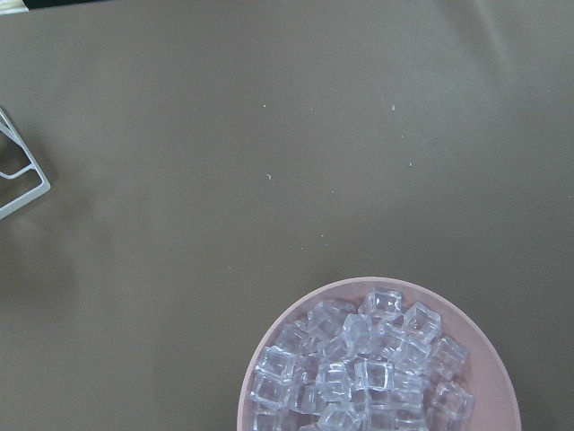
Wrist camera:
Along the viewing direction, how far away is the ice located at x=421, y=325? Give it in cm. The camera is 33.0 centimeters from the ice located at x=421, y=325.
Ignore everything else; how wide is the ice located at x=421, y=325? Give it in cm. Probably around 3.1 centimeters.
